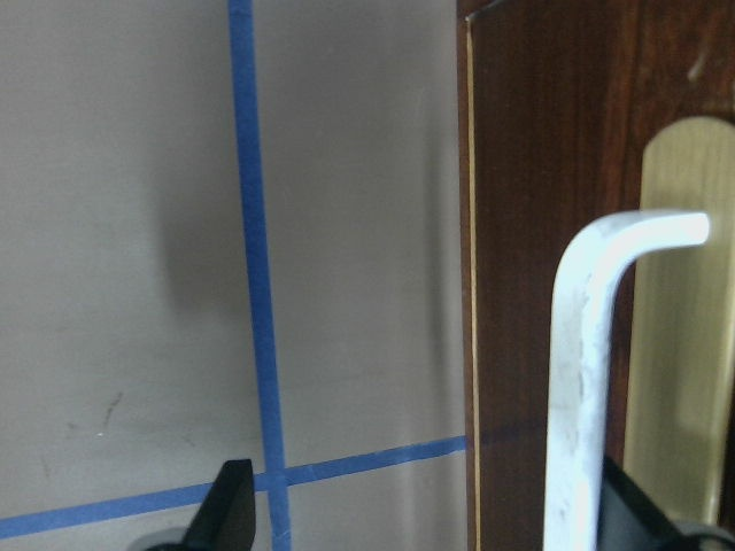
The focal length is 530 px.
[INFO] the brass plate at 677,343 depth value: 13.9 centimetres
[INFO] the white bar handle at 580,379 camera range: 12.9 centimetres
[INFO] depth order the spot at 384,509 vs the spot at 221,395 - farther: The spot at 384,509
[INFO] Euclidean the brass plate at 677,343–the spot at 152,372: 21.2 centimetres
